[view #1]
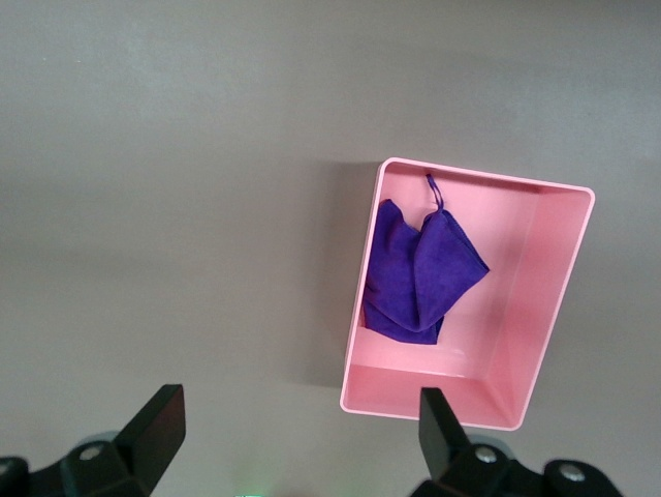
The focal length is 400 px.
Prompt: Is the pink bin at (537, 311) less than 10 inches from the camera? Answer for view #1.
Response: No.

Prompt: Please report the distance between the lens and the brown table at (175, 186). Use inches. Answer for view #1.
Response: Somewhere near 20.9 inches.

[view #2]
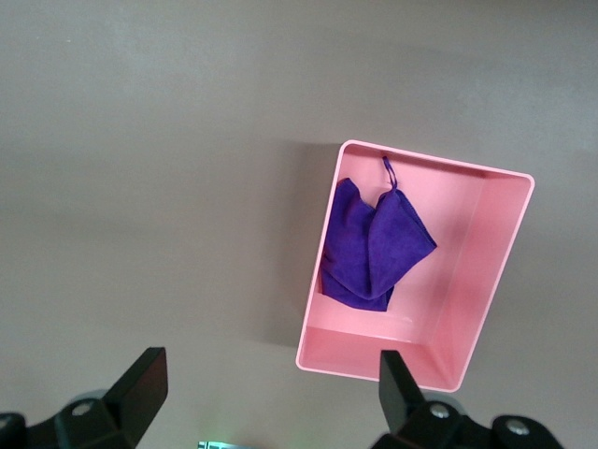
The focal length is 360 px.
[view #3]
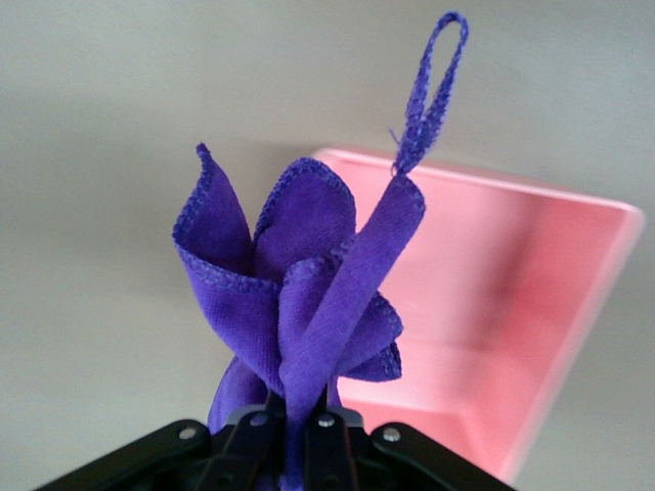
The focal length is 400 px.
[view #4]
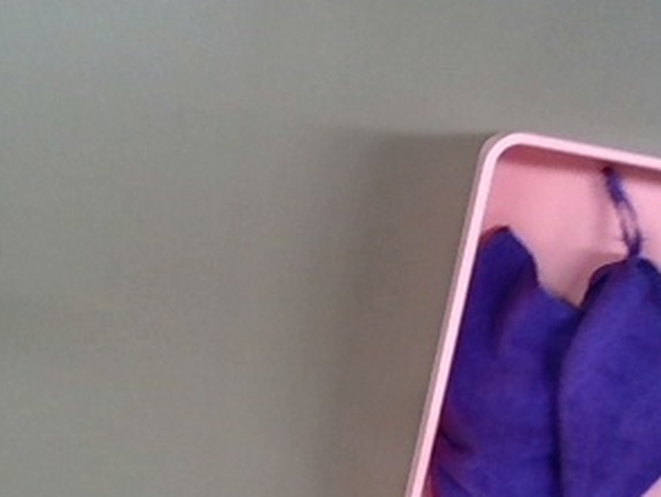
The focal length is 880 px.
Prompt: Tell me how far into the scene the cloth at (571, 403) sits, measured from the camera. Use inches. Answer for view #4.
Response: The cloth at (571, 403) sits about 18.6 inches away.

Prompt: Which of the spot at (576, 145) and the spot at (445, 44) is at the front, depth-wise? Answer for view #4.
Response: The nearer one is the spot at (576, 145).

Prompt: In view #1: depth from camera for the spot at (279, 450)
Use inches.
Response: It's about 25.5 inches away.

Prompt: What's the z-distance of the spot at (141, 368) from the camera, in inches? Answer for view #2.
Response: That's 5.1 inches.

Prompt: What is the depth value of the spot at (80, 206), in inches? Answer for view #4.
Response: The depth is 19.4 inches.

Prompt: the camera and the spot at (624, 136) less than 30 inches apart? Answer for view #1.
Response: Yes.

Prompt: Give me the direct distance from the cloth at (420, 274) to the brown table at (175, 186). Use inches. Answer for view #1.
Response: About 13.7 inches apart.

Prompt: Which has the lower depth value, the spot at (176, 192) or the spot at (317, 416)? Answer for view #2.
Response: Closer: the spot at (176, 192)

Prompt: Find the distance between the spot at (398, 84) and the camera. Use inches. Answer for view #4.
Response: The camera is 18.5 inches from the spot at (398, 84).

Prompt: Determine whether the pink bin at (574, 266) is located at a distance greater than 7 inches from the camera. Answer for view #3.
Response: Yes.

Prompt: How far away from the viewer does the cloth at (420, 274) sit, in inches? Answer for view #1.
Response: Approximately 21.1 inches.

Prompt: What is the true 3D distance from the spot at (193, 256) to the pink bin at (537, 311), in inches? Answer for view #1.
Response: 18.4 inches

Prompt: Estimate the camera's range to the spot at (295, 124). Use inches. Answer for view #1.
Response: About 20.1 inches.

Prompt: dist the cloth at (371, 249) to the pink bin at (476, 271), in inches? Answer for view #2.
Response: Approximately 6.1 inches.

